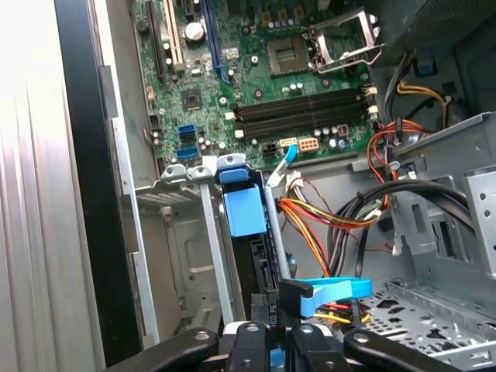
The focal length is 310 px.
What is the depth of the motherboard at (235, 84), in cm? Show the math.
Physical size ≈ 24.5 cm
Opposite edges: (144, 84), (370, 84)
Size in pixels = 370 − 144 = 226 px
Distance from the camera = focal length × physical size / size in pixels = 310 × 24.5 / 226 = 33.6 cm
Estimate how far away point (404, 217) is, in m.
0.280
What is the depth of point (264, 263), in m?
0.182
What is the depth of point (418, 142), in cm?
26.4
